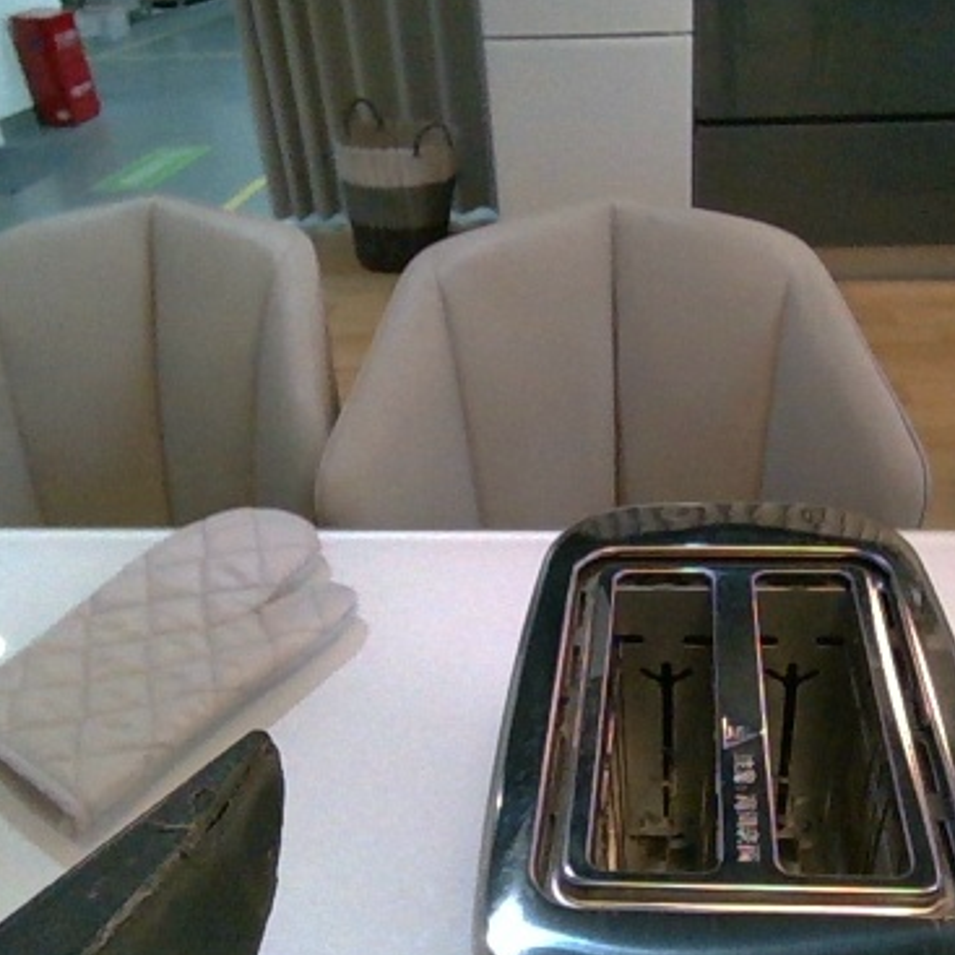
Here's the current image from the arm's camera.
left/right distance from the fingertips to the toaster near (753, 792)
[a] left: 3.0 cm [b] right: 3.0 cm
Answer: b
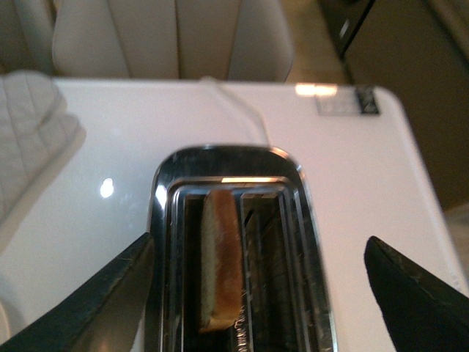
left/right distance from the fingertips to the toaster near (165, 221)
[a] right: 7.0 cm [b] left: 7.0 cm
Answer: b
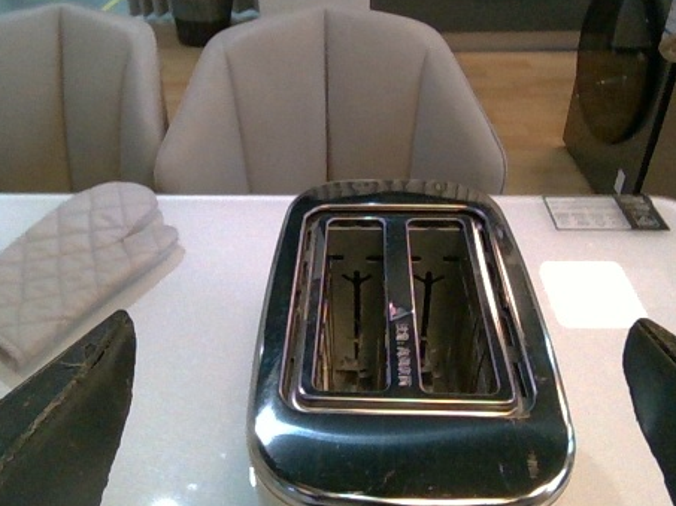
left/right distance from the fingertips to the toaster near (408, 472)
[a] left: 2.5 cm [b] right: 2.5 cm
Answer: b
